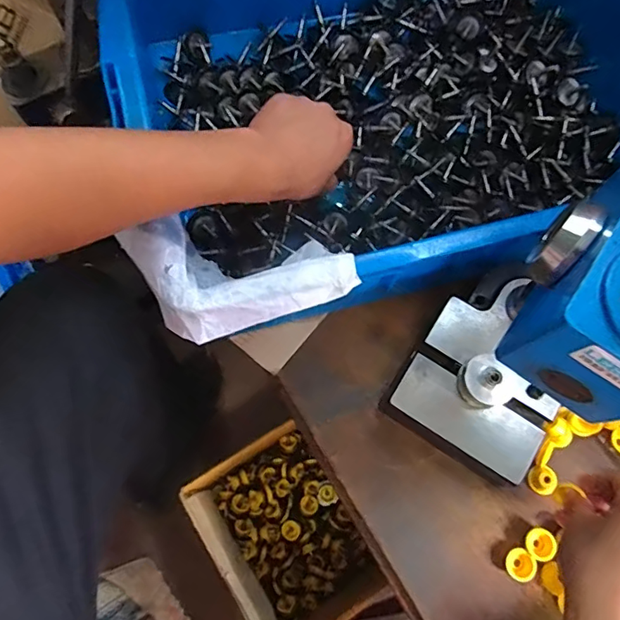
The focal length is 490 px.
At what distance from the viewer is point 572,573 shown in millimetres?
319

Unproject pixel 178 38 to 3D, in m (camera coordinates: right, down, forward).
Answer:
(-0.138, -0.283, 0.516)

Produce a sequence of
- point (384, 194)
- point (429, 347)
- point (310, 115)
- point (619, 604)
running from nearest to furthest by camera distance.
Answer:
1. point (619, 604)
2. point (310, 115)
3. point (429, 347)
4. point (384, 194)

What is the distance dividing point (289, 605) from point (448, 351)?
442 mm

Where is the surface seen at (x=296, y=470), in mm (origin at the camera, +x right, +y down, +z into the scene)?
(-20, 227, 699)

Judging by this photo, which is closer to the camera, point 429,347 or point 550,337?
point 550,337

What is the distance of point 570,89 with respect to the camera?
0.51 meters

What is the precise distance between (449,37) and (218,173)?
0.36 meters

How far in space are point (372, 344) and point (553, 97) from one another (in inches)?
12.59

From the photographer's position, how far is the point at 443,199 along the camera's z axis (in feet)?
1.60

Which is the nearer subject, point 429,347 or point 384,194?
point 429,347

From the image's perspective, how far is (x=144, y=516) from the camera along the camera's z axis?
2.582 feet

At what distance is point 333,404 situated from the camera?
0.46m

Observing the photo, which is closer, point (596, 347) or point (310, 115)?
point (596, 347)

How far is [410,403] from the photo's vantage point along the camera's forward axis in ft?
1.36

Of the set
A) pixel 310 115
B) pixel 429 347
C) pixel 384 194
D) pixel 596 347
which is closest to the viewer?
pixel 596 347

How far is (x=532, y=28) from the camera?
521 millimetres

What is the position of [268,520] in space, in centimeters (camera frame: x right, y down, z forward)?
(-5.7, 28.7, 67.4)

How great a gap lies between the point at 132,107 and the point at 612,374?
1.258 ft

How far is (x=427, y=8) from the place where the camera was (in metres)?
0.54

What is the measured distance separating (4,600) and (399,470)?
1.043 feet

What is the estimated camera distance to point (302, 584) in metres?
0.68

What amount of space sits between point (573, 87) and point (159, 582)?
2.722 feet
